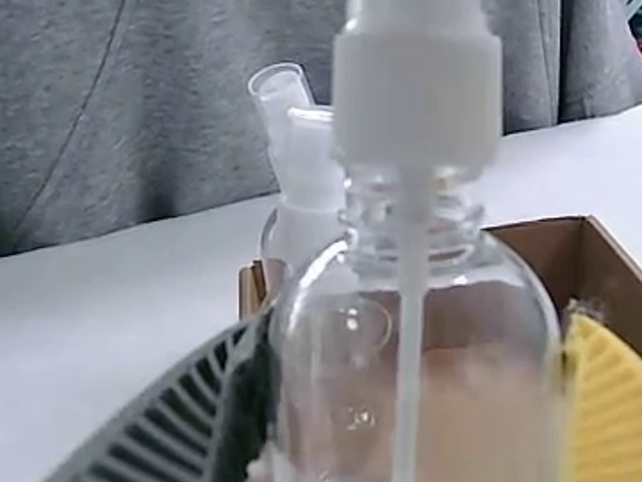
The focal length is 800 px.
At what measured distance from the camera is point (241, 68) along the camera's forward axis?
0.464 m

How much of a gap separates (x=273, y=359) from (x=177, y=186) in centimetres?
38.7

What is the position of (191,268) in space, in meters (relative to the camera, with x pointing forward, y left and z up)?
(0.432, 0.068, -0.014)

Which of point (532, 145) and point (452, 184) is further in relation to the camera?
point (532, 145)

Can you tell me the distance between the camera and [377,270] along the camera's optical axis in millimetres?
108

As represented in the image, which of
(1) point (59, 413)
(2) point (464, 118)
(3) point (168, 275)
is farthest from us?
(3) point (168, 275)

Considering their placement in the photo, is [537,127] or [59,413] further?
[537,127]

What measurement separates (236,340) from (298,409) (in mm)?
14

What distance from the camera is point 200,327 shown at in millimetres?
386

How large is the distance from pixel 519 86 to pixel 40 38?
0.278 metres

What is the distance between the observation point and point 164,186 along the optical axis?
49.2 cm

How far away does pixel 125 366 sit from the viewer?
1.217 ft

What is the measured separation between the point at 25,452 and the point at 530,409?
27.5 centimetres

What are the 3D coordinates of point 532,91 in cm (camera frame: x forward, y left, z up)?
(48.7, -13.1, 9.2)

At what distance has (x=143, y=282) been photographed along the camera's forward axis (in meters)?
0.429

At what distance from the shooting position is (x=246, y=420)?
11.0 cm

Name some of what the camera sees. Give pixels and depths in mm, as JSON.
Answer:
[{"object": "spray bottle", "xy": [411, 368], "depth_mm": 108}]

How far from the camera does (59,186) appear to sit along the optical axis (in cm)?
47.8
